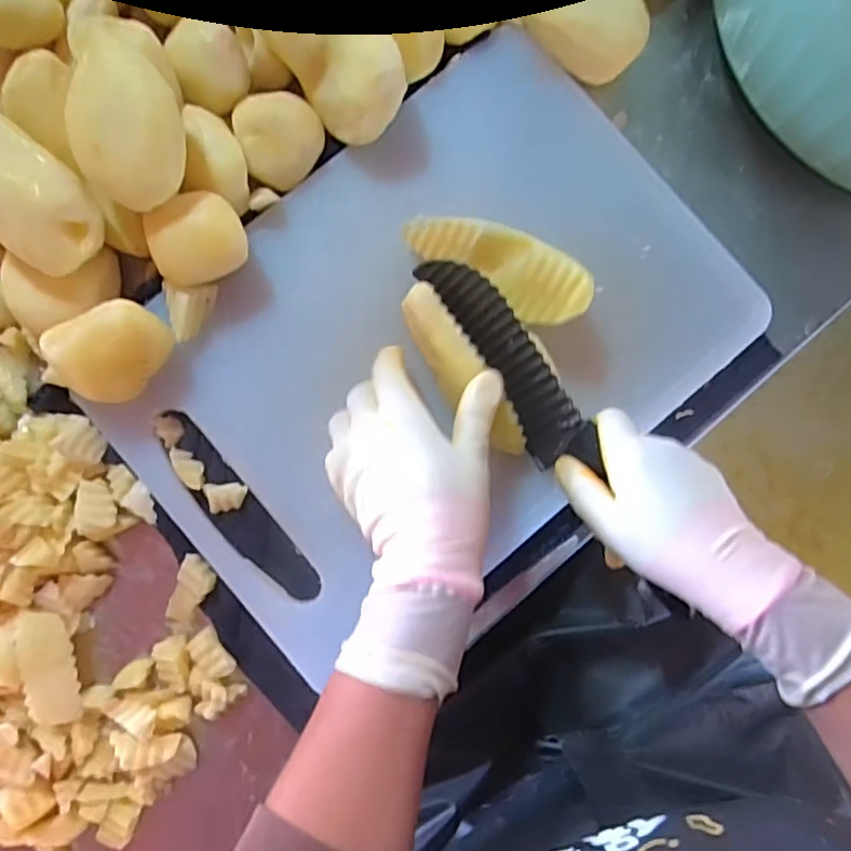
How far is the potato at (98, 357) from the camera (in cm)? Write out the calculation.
Opposite edges: (38, 345), (174, 345)
Actual size: about 8.1 cm
Size in pixels = 174 - 38 = 136 px
Focal length: about 650 px
Distance = focal length * actual size / size in pixels = 650 * 8.1 / 136 = 38.7 cm
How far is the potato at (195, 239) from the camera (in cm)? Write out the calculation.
Opposite edges: (152, 260), (239, 217)
Actual size: about 6.0 cm
Size in pixels = sqrt((239 - 152)^2 + (260 - 217)^2) = 97 px
Distance = focal length * actual size / size in pixels = 650 * 6.0 / 97 = 40.2 cm
